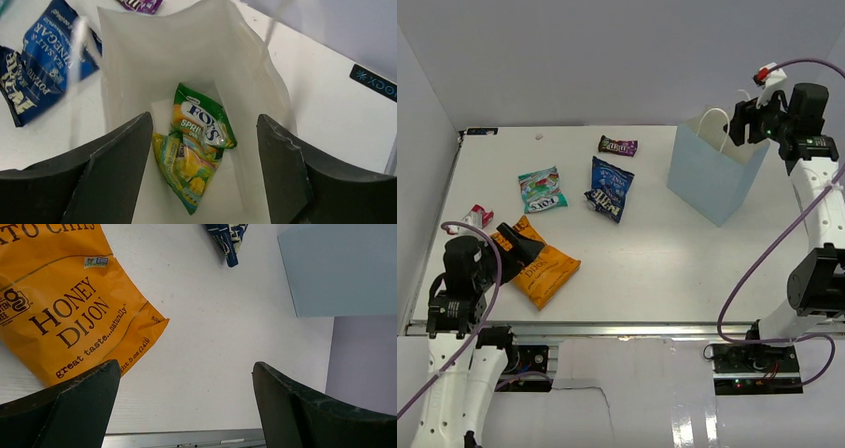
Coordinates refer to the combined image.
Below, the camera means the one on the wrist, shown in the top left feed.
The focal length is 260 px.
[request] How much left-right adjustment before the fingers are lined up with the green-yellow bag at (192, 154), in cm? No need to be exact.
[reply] 3 centimeters left, approximately.
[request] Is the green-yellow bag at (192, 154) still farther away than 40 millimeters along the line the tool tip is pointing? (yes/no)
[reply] Yes
